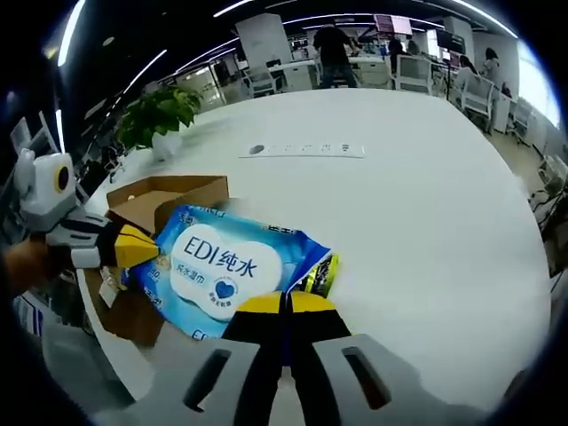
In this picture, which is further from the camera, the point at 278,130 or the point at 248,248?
the point at 278,130

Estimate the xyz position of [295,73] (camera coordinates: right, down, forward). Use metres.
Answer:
(0.177, -2.120, 2.340)

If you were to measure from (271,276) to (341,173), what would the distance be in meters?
0.239

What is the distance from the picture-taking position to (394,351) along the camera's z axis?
0.393 feet

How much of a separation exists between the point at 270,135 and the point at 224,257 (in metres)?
0.422

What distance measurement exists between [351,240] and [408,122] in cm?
41.3

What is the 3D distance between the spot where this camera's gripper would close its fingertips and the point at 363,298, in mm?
93

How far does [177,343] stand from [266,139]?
19.01 inches

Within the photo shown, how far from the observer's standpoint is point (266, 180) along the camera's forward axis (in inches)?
13.67

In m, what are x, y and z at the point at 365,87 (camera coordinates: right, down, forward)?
(1.175, -1.785, 2.117)

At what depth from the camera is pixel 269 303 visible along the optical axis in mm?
94

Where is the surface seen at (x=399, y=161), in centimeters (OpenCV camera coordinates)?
(21.7, -9.0, 29.7)

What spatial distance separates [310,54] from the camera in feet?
12.393

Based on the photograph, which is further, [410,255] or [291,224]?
[291,224]

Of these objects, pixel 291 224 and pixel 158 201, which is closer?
pixel 291 224

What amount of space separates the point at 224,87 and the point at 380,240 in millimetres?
6071

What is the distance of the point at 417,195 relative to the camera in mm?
237

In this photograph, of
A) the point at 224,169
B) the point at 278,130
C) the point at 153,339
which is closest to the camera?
the point at 153,339

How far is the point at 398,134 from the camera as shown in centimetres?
36.0

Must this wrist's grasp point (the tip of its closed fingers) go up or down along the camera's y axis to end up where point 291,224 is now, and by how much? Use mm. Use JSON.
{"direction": "up", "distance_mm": 34}

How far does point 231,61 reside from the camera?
4.215 meters

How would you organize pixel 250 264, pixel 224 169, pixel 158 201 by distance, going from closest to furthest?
pixel 250 264 → pixel 158 201 → pixel 224 169

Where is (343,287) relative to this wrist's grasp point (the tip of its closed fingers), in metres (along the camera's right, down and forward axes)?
(0.054, 0.031, 0.058)

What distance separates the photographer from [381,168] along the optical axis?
29.6cm

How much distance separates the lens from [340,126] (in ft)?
1.432

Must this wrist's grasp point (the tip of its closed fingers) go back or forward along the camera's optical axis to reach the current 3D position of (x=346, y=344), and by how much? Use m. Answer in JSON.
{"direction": "back", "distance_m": 0.075}

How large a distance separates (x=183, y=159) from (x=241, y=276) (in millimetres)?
580
